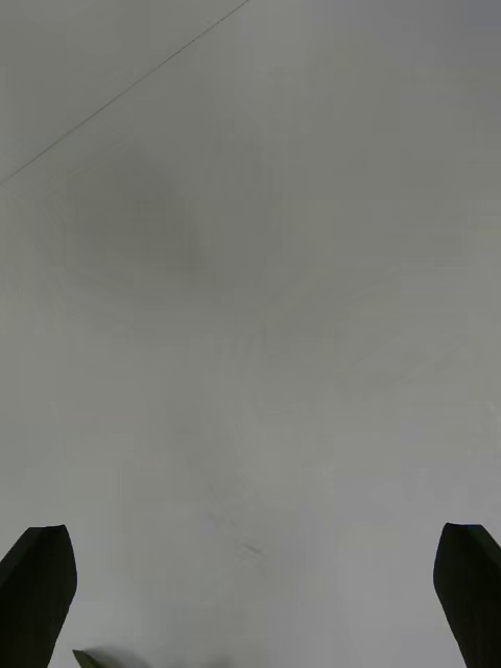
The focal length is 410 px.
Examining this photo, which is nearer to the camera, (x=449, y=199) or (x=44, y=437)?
(x=449, y=199)

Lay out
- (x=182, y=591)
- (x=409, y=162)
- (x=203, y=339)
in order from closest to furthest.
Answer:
(x=409, y=162) < (x=203, y=339) < (x=182, y=591)

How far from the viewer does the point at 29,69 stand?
222mm

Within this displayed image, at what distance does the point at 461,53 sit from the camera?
0.187 meters

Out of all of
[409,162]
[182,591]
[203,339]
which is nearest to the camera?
[409,162]

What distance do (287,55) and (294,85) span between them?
1.4 centimetres

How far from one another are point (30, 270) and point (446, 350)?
0.807ft

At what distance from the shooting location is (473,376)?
0.220 metres

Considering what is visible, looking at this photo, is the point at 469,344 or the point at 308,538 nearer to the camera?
the point at 469,344

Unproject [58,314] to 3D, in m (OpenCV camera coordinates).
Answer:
(-0.115, -0.013, 0.254)

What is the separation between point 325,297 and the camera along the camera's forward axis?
0.735 feet

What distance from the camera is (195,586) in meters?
0.285

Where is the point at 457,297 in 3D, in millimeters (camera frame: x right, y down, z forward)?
(111, -19, 212)

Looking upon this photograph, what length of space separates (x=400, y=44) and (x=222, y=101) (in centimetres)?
8.8

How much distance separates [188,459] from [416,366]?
149 millimetres

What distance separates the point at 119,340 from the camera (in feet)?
0.823

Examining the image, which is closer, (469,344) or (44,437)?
(469,344)

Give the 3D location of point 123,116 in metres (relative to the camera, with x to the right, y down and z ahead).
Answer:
(-0.065, -0.118, 0.219)

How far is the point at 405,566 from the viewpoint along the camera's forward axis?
0.254m

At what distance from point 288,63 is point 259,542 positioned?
0.915ft

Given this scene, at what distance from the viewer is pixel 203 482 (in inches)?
10.41

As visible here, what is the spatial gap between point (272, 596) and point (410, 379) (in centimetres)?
17.7

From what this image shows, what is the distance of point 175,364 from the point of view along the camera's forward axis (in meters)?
0.248
